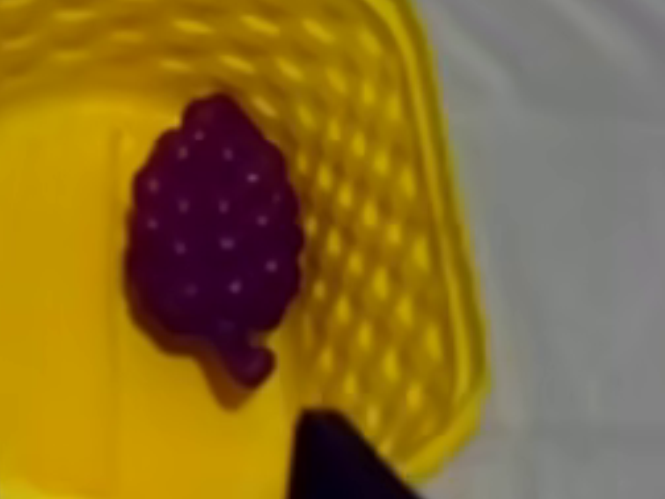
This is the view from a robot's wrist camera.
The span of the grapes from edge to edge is 6.1 cm.
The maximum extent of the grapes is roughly 10.7 cm.
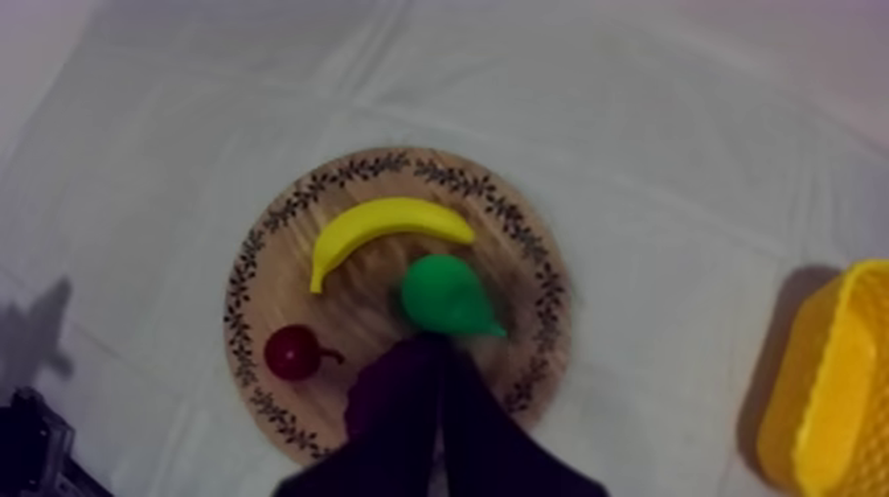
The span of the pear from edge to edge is 6.5 cm.
